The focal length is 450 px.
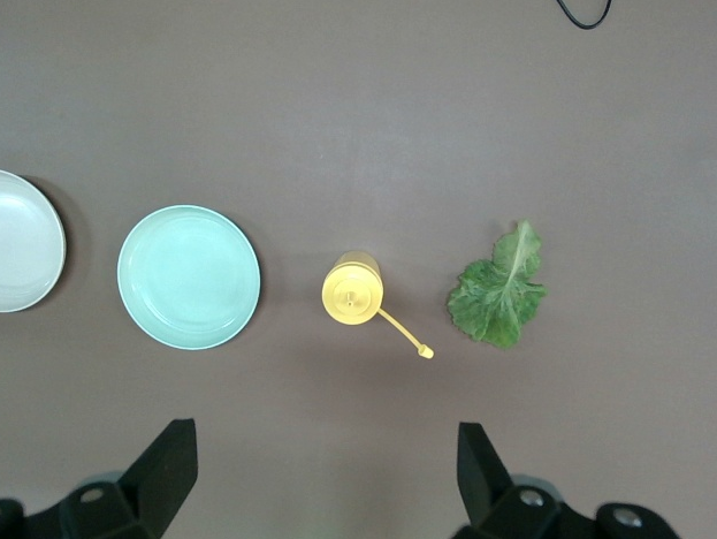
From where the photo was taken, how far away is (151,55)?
59.4cm

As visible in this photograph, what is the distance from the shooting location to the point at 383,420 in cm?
64.0

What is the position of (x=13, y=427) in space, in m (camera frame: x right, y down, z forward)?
(-0.525, 0.241, 0.673)

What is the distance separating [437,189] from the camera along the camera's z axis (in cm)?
59.5

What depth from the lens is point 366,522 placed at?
662mm

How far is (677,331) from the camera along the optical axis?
23.67 inches

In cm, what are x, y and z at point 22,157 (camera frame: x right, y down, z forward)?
(-47.0, -15.7, 62.0)

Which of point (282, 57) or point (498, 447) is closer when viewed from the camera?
point (282, 57)

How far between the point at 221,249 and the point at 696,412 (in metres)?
0.700

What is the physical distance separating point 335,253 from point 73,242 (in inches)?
14.81

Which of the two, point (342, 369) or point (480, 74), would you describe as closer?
point (480, 74)

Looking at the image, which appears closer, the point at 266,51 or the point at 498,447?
the point at 266,51

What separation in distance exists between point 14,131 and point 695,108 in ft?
2.991

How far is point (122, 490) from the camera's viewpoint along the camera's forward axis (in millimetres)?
113

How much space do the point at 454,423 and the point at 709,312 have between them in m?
0.378

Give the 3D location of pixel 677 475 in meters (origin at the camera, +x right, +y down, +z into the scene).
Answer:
(0.456, 0.294, 0.627)

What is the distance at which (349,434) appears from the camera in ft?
2.118

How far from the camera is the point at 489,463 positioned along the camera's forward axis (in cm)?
12.0

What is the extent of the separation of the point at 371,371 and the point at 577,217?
0.350 meters

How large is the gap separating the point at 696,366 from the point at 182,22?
83.8cm

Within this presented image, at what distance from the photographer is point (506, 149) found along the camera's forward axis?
0.584 metres
